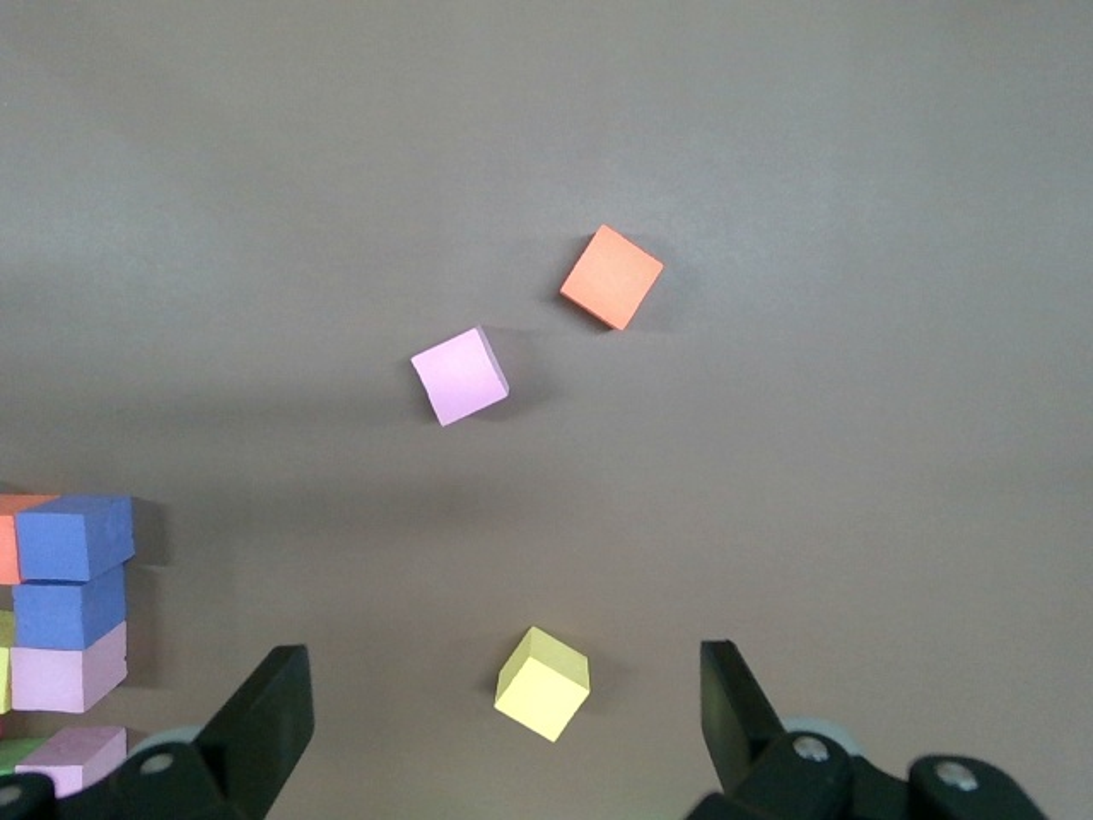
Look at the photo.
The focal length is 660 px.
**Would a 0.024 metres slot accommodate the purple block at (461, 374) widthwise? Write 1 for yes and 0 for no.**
0

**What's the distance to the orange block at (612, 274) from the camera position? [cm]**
51.9

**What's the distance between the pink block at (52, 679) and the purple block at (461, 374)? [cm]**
44.6

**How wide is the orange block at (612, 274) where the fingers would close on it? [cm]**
5.8

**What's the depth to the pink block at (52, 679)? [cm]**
56.6

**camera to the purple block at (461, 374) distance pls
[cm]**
53.1

